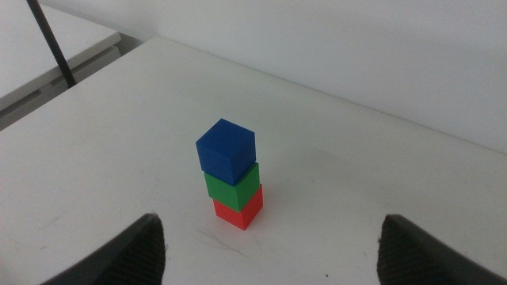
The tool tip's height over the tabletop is 34.4 centimeters.
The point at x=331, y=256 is 0.0 centimeters above the tabletop.
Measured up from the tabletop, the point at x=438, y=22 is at 19.1 centimeters.
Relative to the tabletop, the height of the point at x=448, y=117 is 3.8 centimeters.
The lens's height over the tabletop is 45.2 centimeters.
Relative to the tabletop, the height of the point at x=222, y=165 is 13.5 centimeters.
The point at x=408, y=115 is 1.6 centimeters above the tabletop.
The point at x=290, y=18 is 13.4 centimeters above the tabletop.
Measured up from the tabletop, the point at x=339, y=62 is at 7.8 centimeters.
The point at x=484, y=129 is 3.8 centimeters above the tabletop.
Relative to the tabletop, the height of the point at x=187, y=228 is 0.0 centimeters.
